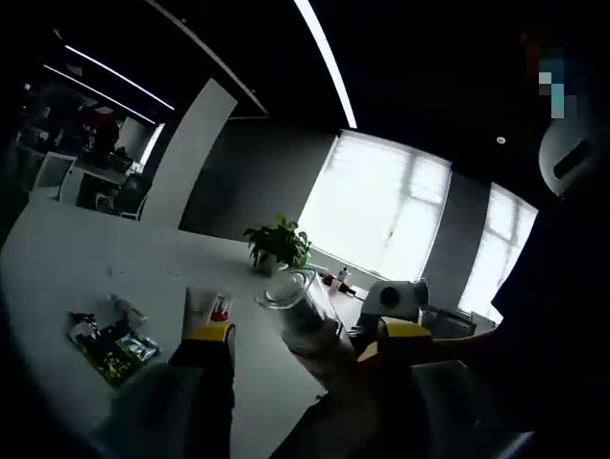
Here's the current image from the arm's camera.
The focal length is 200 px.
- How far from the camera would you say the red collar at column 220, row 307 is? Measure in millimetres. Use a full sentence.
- Measured from the camera, the red collar at column 220, row 307 is 329 mm away.
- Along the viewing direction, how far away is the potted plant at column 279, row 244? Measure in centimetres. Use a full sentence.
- Seen from the camera, the potted plant at column 279, row 244 lies at a depth of 112.1 cm.
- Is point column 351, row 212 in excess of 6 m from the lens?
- No
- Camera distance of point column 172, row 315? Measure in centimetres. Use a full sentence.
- In camera coordinates, point column 172, row 315 has a depth of 40.3 cm.
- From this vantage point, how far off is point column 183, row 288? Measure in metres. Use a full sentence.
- From where the picture was taken, point column 183, row 288 is about 0.555 m away.
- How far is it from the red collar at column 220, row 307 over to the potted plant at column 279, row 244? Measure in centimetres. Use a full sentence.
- The red collar at column 220, row 307 and the potted plant at column 279, row 244 sit about 79.3 cm from each other.
